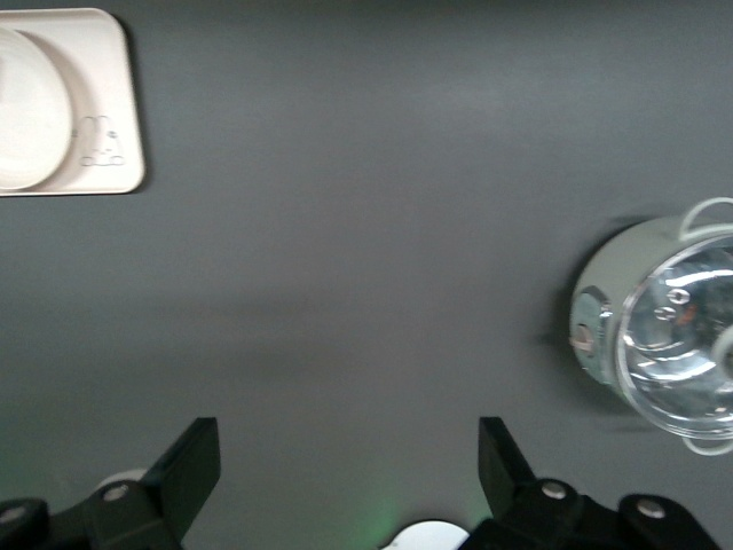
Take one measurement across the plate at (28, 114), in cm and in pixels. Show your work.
Physical size ≈ 16.6 cm
Edge pixels: (36, 47), (36, 183)
Apparent size = 183 - 47 = 136 px
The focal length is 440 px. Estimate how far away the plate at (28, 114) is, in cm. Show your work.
Distance from the camera = focal length * physical size / apparent size = 440 * 16.6 / 136 = 53.7 cm
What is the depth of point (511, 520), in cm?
8.9
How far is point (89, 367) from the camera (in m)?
0.653
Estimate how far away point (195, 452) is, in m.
0.132
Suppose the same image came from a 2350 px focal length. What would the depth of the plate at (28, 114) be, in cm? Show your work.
Distance from the camera = focal length * physical size / apparent size = 2350 * 16.6 / 136 = 286.8 cm
